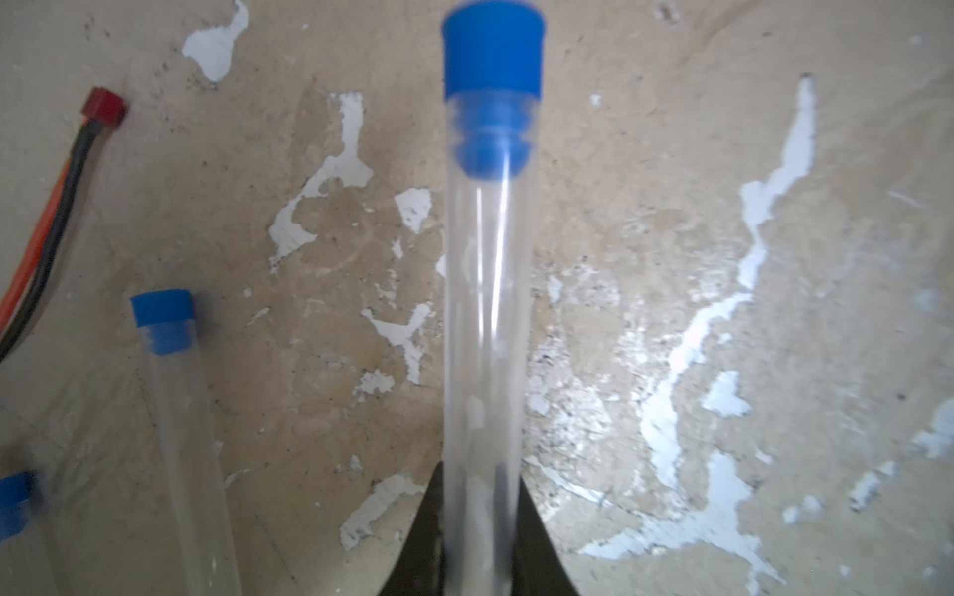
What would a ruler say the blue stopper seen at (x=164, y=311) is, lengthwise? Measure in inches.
0.8
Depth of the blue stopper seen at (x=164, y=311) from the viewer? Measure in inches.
4.6
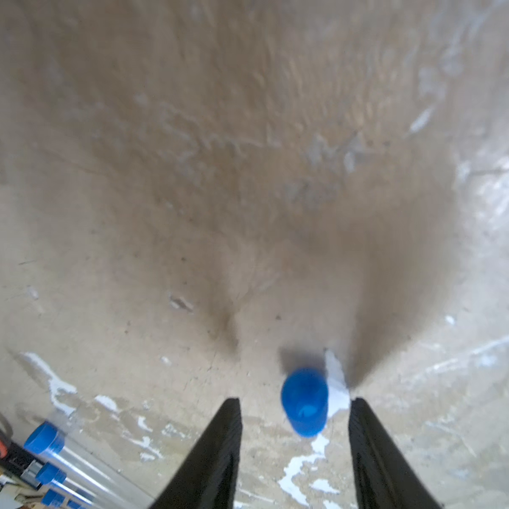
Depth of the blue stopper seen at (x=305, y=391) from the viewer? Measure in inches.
3.8
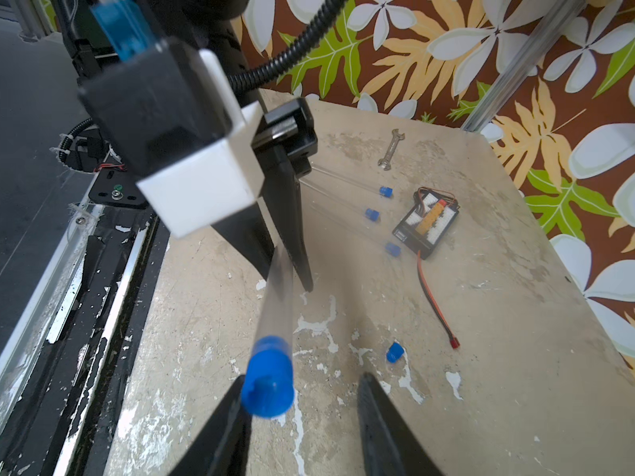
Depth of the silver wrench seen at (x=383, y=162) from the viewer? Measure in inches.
21.6
